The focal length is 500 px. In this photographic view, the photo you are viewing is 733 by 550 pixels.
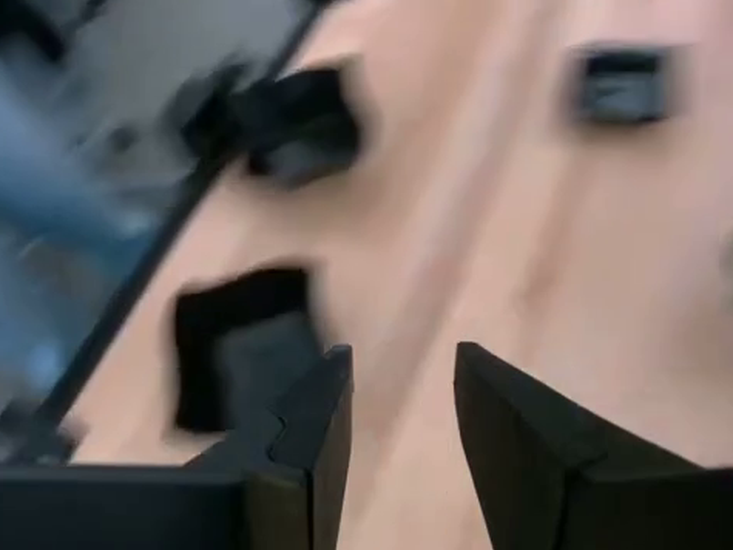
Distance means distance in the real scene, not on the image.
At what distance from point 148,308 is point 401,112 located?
21.8cm

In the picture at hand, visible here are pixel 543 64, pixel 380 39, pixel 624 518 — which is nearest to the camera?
pixel 624 518

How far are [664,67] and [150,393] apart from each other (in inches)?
15.23

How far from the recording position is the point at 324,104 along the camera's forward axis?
0.35 metres

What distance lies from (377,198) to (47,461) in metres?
0.25

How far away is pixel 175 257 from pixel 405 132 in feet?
0.58

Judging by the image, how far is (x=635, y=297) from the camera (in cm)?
27.1

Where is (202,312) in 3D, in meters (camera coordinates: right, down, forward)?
(-0.102, 0.024, 0.308)

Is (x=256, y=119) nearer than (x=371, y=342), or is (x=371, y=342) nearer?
(x=371, y=342)

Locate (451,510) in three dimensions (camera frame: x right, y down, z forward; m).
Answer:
(0.041, 0.113, 0.240)

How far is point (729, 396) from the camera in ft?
0.80

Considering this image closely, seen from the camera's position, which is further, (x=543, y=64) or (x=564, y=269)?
(x=543, y=64)

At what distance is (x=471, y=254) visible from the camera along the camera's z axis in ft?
0.97

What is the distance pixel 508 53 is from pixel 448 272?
181mm

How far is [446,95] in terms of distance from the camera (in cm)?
35.4

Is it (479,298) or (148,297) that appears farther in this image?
(148,297)

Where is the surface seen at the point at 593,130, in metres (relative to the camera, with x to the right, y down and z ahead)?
(0.144, -0.092, 0.322)

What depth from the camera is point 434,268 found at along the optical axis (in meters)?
0.30

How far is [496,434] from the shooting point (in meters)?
0.08

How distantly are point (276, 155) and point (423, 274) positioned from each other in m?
0.13

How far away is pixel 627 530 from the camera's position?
4.9cm

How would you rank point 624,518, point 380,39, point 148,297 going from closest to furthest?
point 624,518 < point 148,297 < point 380,39

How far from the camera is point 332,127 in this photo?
345 mm
